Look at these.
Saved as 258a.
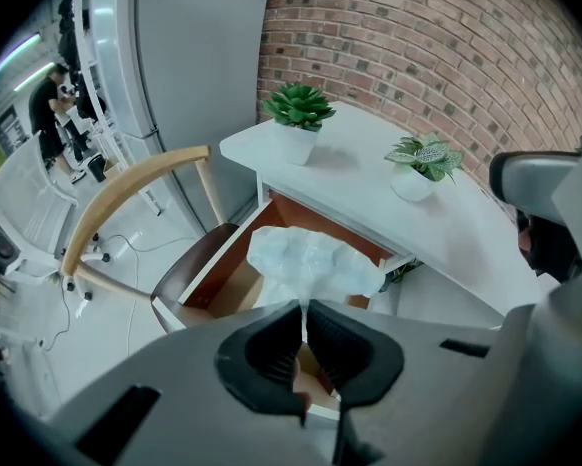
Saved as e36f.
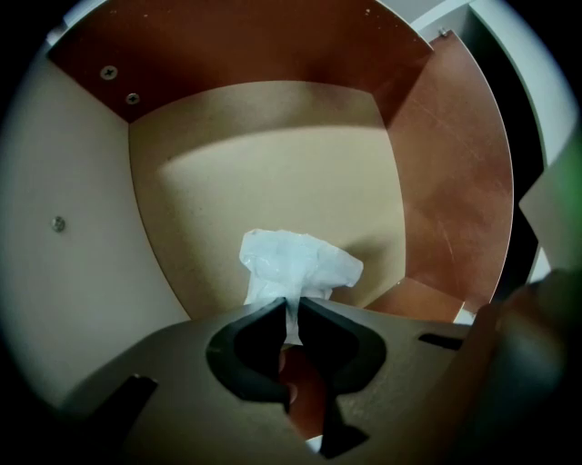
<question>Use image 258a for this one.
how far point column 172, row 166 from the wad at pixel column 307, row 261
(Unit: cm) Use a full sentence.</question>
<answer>From point column 172, row 166 to the wad at pixel column 307, row 261 it is 35.4 cm.</answer>
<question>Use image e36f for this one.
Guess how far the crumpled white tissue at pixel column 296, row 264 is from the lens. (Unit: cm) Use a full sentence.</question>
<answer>The distance between the lens and the crumpled white tissue at pixel column 296, row 264 is 10.6 cm.</answer>
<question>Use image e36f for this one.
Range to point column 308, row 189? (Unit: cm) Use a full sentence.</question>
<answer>Judging by eye, point column 308, row 189 is 11.6 cm from the camera.</answer>
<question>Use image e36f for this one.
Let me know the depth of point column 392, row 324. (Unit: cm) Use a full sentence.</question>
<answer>The range from the camera to point column 392, row 324 is 5.0 cm.</answer>
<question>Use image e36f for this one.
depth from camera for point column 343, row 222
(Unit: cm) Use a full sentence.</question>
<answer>Seen from the camera, point column 343, row 222 lies at a depth of 13.0 cm.</answer>
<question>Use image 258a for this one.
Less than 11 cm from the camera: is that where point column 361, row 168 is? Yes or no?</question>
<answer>No.</answer>
